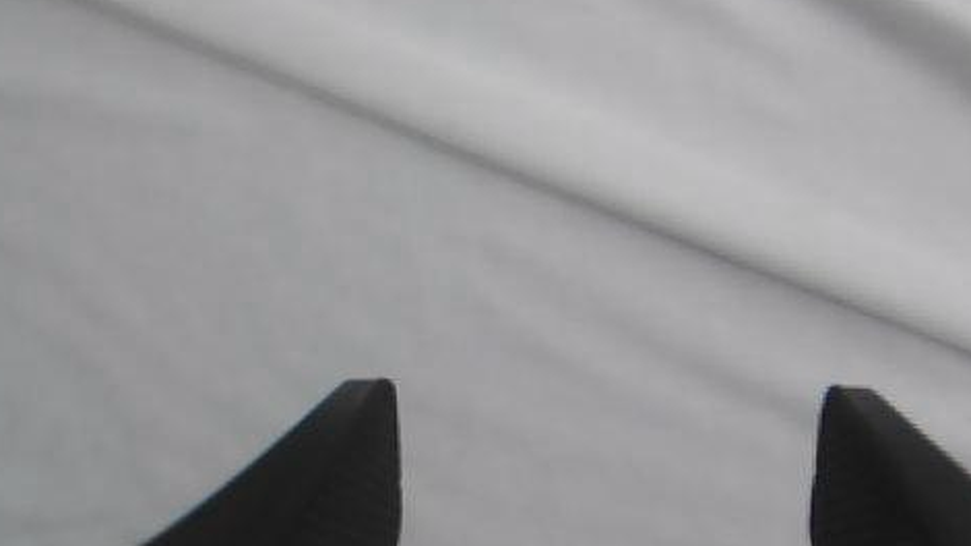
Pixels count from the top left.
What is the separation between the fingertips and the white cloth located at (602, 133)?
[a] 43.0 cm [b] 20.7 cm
[b]
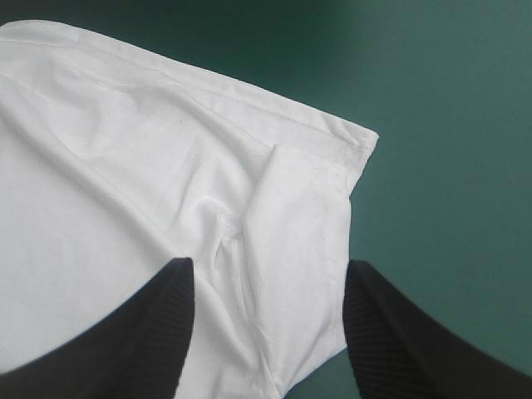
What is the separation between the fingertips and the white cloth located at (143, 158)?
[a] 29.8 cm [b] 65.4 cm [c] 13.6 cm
[a]
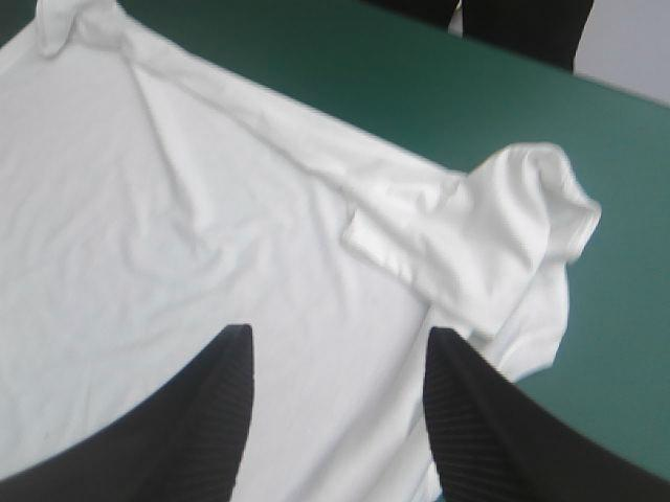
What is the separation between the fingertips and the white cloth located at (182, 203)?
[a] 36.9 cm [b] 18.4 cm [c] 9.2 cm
[a]
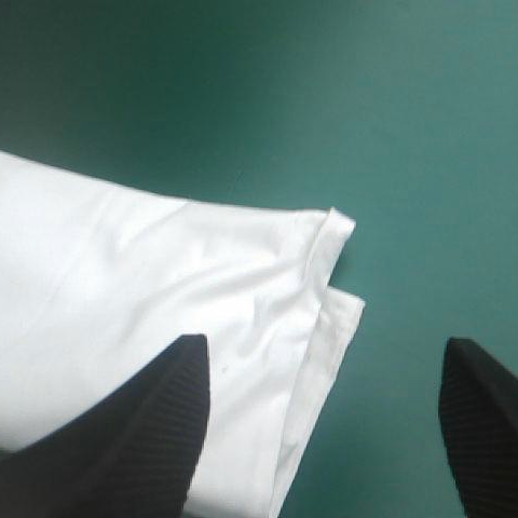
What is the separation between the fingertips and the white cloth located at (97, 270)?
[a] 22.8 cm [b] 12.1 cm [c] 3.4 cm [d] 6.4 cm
[a]
